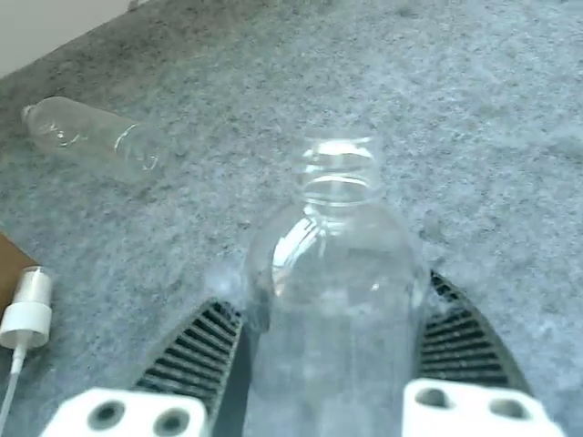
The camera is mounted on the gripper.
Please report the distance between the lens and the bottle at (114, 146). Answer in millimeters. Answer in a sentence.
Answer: The camera is 259 millimetres from the bottle at (114, 146).
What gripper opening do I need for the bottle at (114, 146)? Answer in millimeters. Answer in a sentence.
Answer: I'd put it at 43 millimetres.
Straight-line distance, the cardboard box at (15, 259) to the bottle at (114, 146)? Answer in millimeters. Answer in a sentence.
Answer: My estimate is 87 millimetres.
